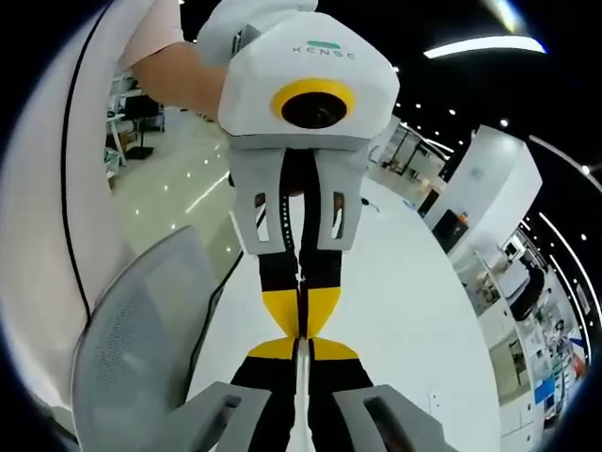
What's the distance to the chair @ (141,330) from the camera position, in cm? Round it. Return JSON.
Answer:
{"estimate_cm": 20}
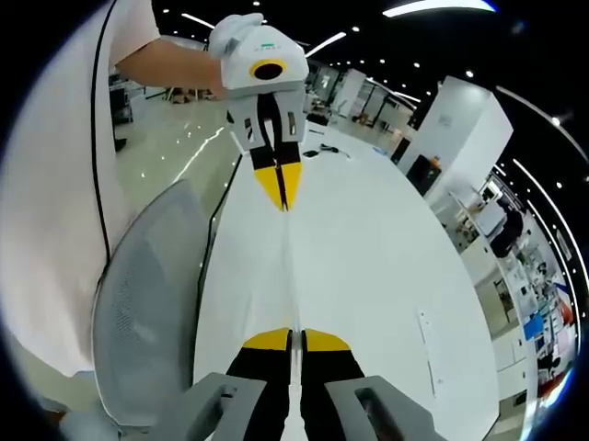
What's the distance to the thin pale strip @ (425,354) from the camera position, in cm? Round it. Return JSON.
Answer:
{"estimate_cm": 38}
